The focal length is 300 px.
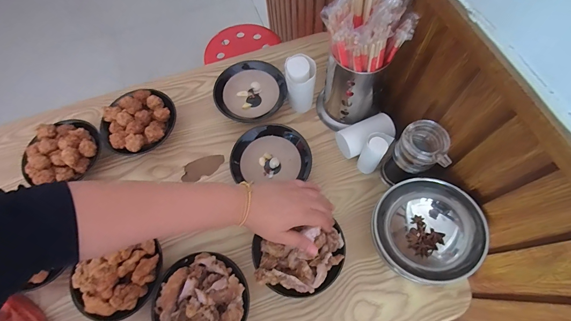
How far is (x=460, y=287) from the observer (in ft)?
1.507

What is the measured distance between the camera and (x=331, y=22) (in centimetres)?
39.3

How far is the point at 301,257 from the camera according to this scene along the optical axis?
0.426 metres

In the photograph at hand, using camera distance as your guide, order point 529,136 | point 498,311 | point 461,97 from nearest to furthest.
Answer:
point 529,136 → point 461,97 → point 498,311

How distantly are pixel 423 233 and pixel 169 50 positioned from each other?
2.140 meters

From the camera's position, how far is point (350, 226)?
504 mm

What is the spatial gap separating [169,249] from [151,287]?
76mm

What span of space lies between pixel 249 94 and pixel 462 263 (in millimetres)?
455

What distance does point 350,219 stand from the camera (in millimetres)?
509

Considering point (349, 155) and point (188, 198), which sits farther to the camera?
point (349, 155)

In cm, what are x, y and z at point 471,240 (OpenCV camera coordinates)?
(24.4, 10.4, 39.3)

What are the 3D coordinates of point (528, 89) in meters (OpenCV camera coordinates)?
(0.229, -0.067, 0.281)

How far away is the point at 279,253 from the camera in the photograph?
17.13 inches

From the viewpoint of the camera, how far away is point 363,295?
462 mm

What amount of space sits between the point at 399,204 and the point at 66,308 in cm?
53.8

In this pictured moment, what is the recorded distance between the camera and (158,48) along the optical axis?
2096mm

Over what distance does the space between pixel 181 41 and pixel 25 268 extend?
7.106 ft

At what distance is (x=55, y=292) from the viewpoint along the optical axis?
1.594ft

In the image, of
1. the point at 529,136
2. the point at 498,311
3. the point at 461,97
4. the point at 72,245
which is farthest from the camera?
the point at 498,311

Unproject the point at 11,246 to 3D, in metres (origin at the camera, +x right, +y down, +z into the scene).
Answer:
(-0.217, 0.068, 0.241)

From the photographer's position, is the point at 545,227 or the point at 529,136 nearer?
the point at 529,136

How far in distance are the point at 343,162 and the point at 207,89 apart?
0.316 meters

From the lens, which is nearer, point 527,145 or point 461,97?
point 527,145
